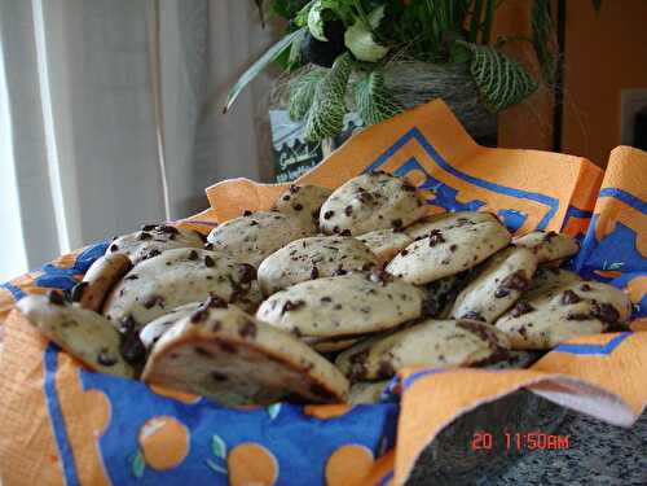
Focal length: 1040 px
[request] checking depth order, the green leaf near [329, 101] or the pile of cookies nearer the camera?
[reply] The pile of cookies.
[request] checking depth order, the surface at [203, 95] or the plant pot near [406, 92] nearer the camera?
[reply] The plant pot near [406, 92].
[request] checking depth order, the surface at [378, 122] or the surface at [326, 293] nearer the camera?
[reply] The surface at [326, 293].
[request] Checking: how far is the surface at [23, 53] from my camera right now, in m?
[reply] 0.737 meters.
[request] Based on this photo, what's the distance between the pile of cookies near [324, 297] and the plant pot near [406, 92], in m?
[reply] 0.284 meters.
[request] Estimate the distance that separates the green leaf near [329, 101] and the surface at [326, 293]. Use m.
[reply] 0.252 meters.
